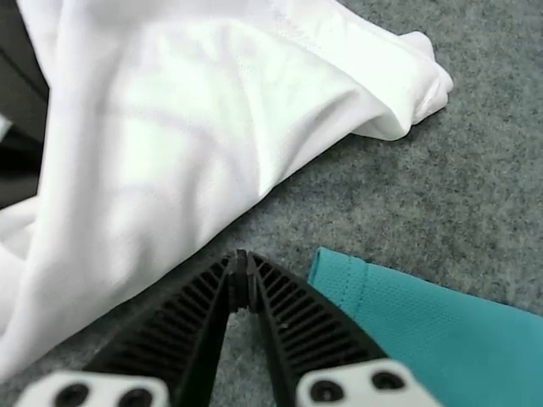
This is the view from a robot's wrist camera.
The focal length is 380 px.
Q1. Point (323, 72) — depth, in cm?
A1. 13.2 centimeters.

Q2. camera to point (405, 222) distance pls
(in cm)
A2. 16.1 centimeters.

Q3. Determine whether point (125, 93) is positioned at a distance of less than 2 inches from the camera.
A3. No.

